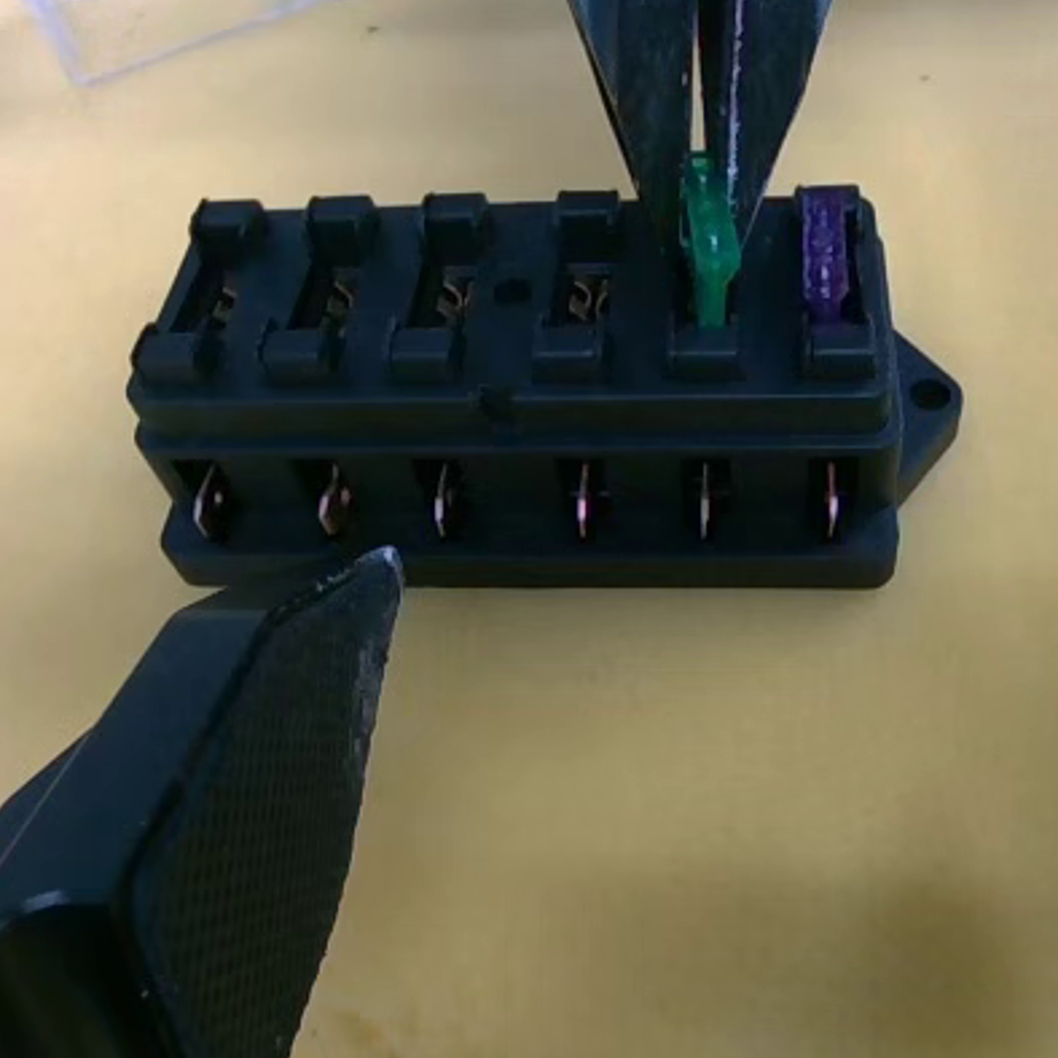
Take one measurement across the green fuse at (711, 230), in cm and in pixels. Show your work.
True size ≈ 1.9 cm
Edges: (711, 157), (711, 328)
Apparent size = 328 - 157 = 171 px
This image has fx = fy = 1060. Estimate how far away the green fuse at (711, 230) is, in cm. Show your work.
Distance = focal length * true size / apparent size = 1060 * 1.9 / 171 = 11.8 cm
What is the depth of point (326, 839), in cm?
8.2
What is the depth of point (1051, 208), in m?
0.168
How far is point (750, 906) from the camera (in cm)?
11.2
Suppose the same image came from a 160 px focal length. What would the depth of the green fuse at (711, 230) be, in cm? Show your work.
Distance = focal length * true size / apparent size = 160 * 1.9 / 171 = 1.8 cm
